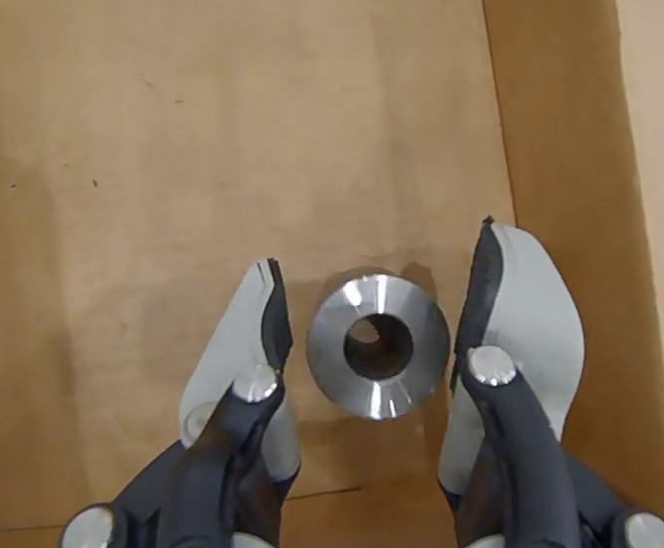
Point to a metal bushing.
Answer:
[426,343]

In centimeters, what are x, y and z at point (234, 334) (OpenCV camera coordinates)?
(-2.1, 1.3, 10.6)

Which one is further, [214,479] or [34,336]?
[34,336]

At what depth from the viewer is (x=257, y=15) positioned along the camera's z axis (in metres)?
0.178

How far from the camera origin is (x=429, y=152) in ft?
0.577

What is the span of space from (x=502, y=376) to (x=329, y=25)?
0.494ft

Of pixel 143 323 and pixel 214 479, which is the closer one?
pixel 214 479

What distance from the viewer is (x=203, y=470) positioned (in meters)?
0.076

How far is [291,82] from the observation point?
177 mm

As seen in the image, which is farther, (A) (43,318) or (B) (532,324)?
(A) (43,318)

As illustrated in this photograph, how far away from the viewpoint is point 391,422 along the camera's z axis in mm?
175

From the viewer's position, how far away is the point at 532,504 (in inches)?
2.53

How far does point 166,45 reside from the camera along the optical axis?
178mm

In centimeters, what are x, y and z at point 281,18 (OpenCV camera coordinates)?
(-2.0, -9.7, 17.7)

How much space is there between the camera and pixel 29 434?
17.7cm

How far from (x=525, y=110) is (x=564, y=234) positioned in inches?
1.86

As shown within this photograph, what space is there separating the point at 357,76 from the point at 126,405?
0.481 feet

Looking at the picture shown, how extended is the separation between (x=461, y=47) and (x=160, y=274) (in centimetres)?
14.2
